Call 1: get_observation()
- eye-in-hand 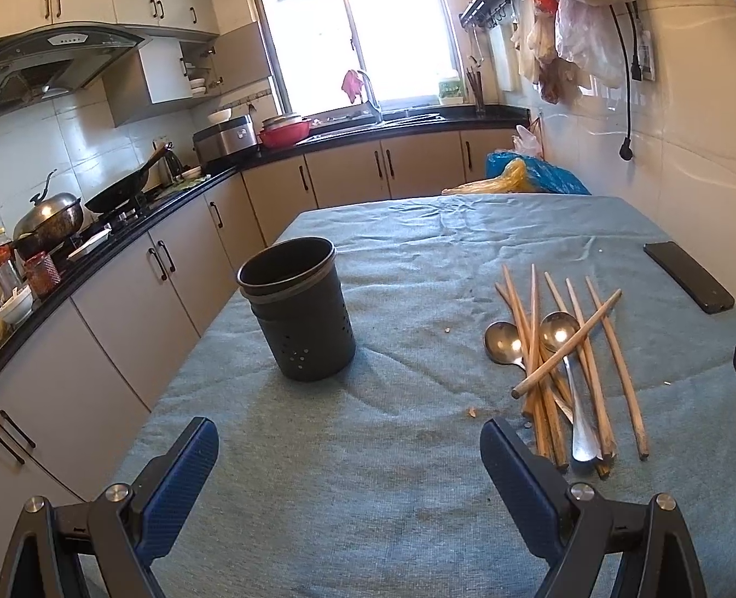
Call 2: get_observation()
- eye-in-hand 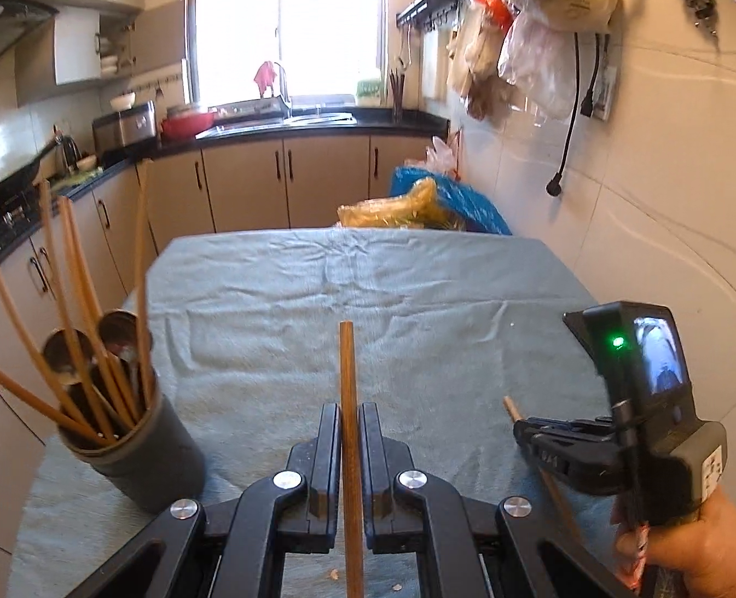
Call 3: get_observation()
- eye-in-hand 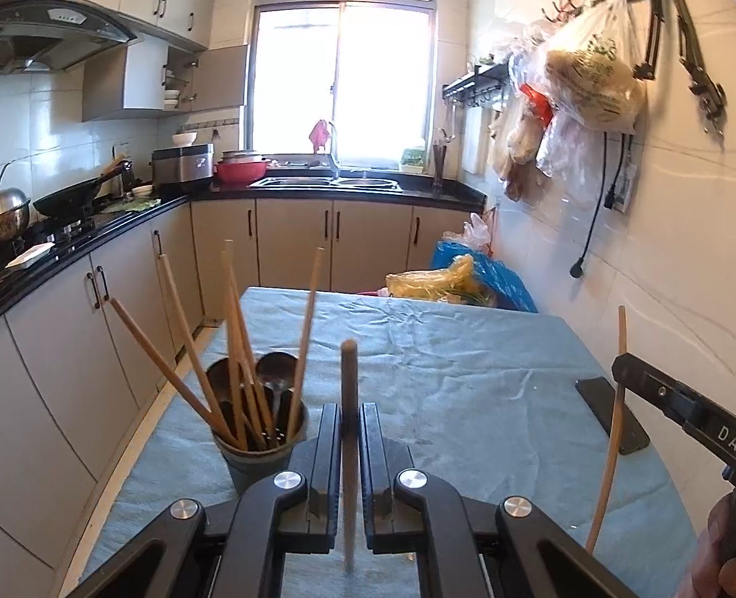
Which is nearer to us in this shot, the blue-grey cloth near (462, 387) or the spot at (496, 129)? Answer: The blue-grey cloth near (462, 387)
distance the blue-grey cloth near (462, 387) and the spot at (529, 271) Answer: 76.1 cm
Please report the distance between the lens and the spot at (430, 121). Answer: 182.2 cm
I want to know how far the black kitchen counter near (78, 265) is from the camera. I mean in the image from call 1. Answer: 68.7 cm
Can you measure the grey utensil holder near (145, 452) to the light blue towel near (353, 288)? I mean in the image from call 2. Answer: 32.0 cm
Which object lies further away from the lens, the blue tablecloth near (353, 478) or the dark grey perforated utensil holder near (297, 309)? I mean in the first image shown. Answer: The dark grey perforated utensil holder
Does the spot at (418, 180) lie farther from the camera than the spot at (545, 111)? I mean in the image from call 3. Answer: Yep
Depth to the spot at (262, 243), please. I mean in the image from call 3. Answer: 158.4 cm
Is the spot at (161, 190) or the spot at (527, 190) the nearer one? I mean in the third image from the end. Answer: The spot at (527, 190)
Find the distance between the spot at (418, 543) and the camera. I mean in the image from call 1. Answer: 15.2 cm
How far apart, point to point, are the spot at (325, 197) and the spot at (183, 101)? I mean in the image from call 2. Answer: 113.9 cm
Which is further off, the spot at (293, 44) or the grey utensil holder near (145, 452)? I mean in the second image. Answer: The spot at (293, 44)
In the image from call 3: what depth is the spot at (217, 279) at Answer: 167.1 cm
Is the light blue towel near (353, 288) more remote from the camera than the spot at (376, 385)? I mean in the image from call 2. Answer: Yep
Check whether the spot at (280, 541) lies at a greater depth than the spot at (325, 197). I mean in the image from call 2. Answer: Nope
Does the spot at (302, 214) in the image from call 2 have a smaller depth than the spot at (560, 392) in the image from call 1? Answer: Nope
